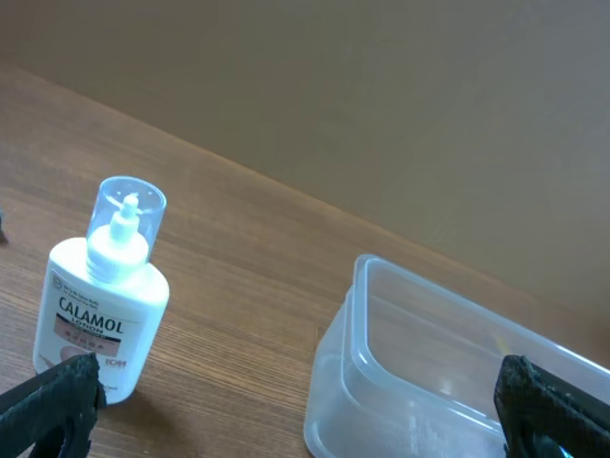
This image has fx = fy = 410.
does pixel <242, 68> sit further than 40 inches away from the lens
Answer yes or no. no
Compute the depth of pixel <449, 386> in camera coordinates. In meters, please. approx. 0.382 meters
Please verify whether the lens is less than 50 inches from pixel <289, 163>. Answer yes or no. yes
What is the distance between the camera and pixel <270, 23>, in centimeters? approx. 51.4 centimeters
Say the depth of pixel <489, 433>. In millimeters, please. approx. 229 millimeters
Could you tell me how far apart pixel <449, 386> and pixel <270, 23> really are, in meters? approx. 0.459 meters
